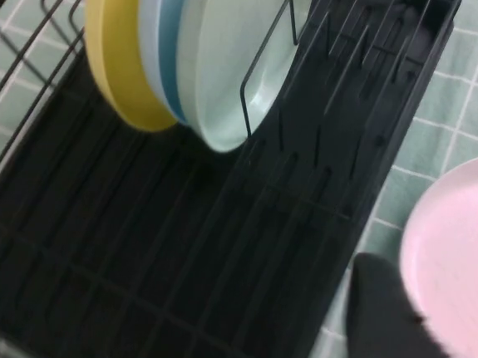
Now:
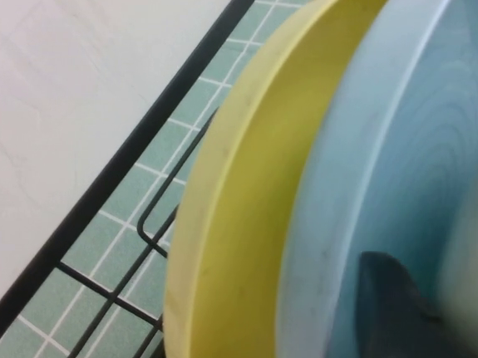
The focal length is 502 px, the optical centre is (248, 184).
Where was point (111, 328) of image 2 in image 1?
[3, 103]
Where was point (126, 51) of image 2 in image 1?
out of view
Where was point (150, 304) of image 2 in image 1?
[32, 85]
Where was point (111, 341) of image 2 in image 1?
[5, 111]
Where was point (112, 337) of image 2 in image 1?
[5, 108]
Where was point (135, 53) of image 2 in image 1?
out of view
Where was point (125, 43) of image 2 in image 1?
out of view
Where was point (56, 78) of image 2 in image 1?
out of view
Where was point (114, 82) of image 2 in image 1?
out of view
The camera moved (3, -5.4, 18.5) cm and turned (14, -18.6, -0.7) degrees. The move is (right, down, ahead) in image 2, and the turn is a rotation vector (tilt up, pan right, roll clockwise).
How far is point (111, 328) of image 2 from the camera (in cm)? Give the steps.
In image 1: (3, 103)
Lens distortion: small
Corrected for the turn = (3, 103) rotated by (-14, 18.6, 0.7) degrees = (185, 228)
Parallax in y = 228 − 328 = -100 px
Pixels from centre = 228 − 184 = 44 px
Depth = (focal length × move down − pixels from centre × move ahead) ÷ parallax = (502 × (-5.4) − 44 × 18.5) ÷ (-100) = (-2710.8 − 814) ÷ (-100) = -3524.8 ÷ (-100) = 35.2 cm
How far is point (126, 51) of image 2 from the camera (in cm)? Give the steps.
In image 1: out of view, so can't triangulate
Depth by eye ≈ 41.5 cm
